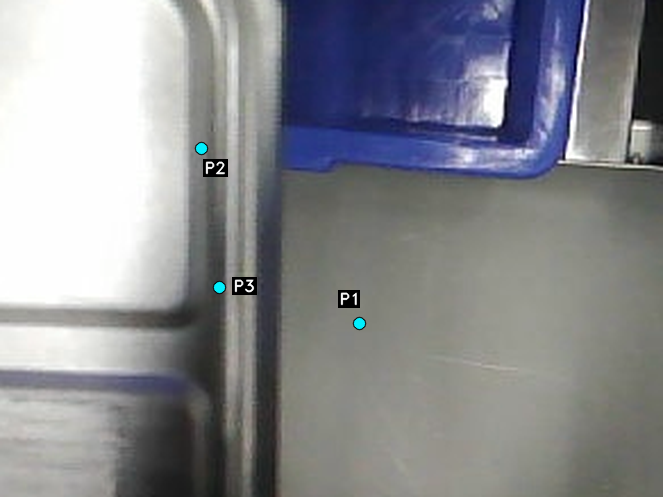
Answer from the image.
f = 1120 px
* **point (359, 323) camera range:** 38 inches.
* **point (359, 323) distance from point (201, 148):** 34 inches.
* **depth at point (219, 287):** 5 inches.
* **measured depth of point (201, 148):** 4 inches.
